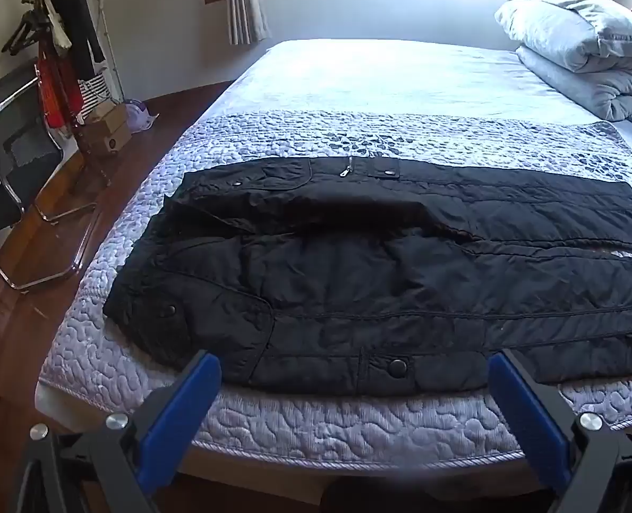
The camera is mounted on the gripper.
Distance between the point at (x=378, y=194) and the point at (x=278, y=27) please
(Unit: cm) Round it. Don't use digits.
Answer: two hundred seven centimetres
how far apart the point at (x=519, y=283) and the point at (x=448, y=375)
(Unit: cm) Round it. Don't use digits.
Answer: fifteen centimetres
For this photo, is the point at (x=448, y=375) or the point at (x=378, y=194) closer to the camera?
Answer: the point at (x=448, y=375)
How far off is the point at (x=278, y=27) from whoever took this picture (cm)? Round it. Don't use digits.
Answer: one hundred eighty-one centimetres
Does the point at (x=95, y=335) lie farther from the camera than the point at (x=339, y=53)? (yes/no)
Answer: no
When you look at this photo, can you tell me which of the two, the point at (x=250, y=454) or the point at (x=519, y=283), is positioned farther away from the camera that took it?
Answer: the point at (x=519, y=283)
